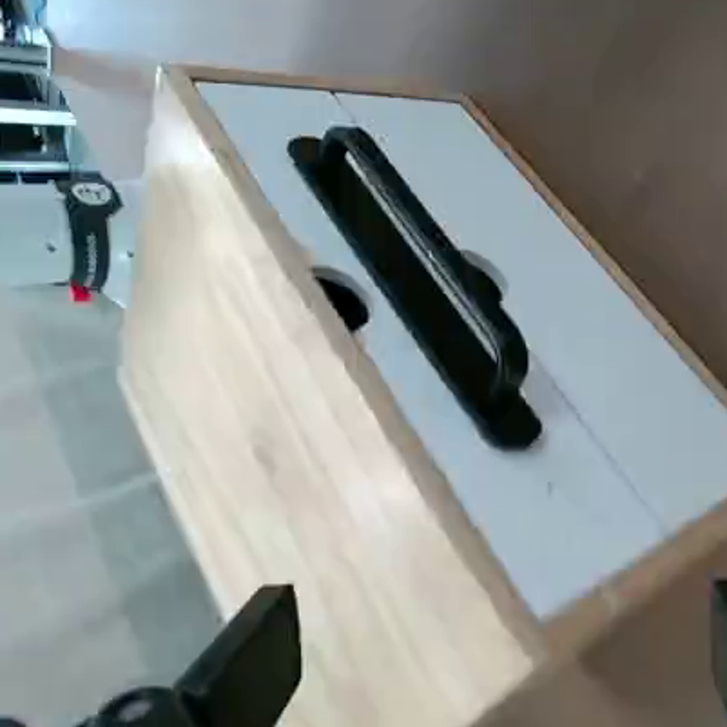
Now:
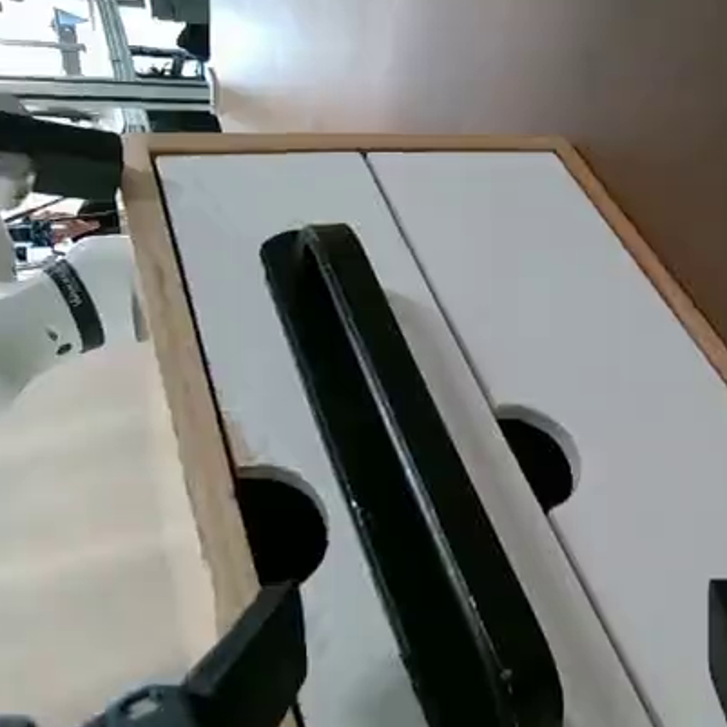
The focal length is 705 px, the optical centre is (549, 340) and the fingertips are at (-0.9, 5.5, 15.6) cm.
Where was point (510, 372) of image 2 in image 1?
[456, 231]
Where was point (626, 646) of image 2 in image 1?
[544, 363]
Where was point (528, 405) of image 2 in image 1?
[471, 250]
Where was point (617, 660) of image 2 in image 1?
[542, 372]
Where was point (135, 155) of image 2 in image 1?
[179, 79]
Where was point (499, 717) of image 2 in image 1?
[498, 365]
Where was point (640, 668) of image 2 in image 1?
[554, 373]
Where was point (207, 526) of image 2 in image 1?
[308, 294]
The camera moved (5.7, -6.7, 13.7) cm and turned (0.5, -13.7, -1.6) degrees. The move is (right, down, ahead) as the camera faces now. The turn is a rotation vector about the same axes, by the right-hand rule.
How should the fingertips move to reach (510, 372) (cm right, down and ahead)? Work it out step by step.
Match in image 1: (456, 231)
Lens distortion: small
Corrected for the turn = (456, 231) rotated by (-0.5, 13.7, 1.6) degrees = (628, 237)
Shift in y = 237 - 372 = -135 px
Pixels from centre = 237 - 340 = -103 px
Depth = (focal length × move down - pixels from centre × move ahead) / shift = (705 × (-6.7) - (-103) × 13.7) / (-135) = (-4723.5 - (-1411.1)) / (-135) = -3312.4 / (-135) = 24.5 cm
Right of the camera = (x - centre x) × depth / focal length = (510 - 549) × 24.5 / 705 = -1.4 cm
Down from the camera = (y - centre y) × depth / focal length = (372 - 340) × 24.5 / 705 = 1.1 cm
From the fingertips = (right, down, depth) - fingertips = (-1.4, 1.1, 24.5) - (-0.9, 5.5, 15.6) = (-0.5, -4.4, 8.9) cm
If I closed now, would that point be between the fingertips? no
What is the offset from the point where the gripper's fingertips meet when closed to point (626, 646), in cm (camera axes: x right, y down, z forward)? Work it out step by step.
Match in image 1: (544, 363)
Lens distortion: small
Corrected for the turn = (544, 363) rotated by (-0.5, 13.7, 1.6) degrees = (715, 372)
Shift in y = 372 - 646 = -274 px
Pixels from centre = 372 - 340 = 32 px
Depth = (focal length × move down - pixels from centre × move ahead) / shift = (705 × (-6.7) - 32 × 13.7) / (-274) = (-4723.5 - 438.4) / (-274) = -5161.9 / (-274) = 18.8 cm
Right of the camera = (x - centre x) × depth / focal length = (626 - 549) × 18.8 / 705 = 2.1 cm
Down from the camera = (y - centre y) × depth / focal length = (646 - 340) × 18.8 / 705 = 8.2 cm
From the fingertips = (right, down, depth) - fingertips = (2.1, 8.2, 18.8) - (-0.9, 5.5, 15.6) = (3.0, 2.7, 3.2) cm
If I closed now, would that point be between the fingertips? no
